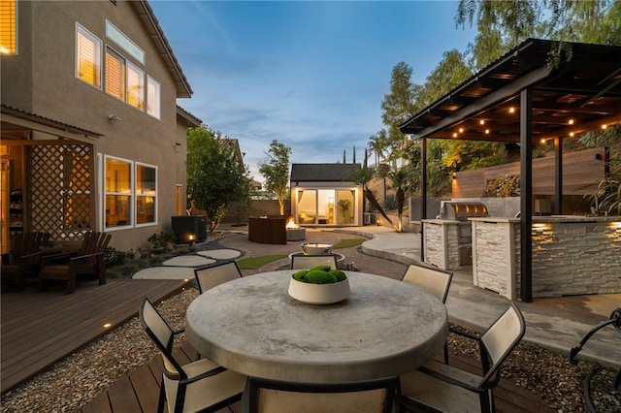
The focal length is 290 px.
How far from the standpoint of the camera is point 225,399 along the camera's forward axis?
4.70ft

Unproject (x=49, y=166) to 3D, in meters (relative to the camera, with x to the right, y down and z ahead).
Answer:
(-4.65, -0.72, 5.18)

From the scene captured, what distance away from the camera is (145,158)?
768 cm

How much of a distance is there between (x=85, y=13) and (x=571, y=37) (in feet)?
25.9

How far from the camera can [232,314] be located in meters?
1.65

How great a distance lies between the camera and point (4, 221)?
5.05 m

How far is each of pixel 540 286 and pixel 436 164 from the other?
1487 centimetres

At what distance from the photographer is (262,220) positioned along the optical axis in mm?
10172

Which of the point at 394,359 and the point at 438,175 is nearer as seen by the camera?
the point at 394,359

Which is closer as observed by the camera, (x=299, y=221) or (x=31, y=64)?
(x=31, y=64)

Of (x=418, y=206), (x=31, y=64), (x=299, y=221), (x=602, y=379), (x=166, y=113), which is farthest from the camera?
(x=299, y=221)

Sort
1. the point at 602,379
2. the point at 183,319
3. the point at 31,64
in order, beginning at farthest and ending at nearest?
the point at 31,64, the point at 183,319, the point at 602,379

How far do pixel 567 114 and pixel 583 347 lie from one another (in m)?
5.00

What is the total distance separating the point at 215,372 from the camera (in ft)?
4.97

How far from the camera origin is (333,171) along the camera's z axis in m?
18.0

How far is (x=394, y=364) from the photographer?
1.21 m

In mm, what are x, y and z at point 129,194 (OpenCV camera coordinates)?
(-4404, -295, 7094)

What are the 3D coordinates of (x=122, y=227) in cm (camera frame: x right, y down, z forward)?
(-435, 48, 676)

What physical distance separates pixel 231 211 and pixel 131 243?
945 cm

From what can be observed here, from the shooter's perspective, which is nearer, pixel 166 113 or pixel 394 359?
pixel 394 359

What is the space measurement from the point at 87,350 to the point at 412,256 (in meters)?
5.96

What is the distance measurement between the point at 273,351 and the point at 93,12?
7942 millimetres

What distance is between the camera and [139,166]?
747cm
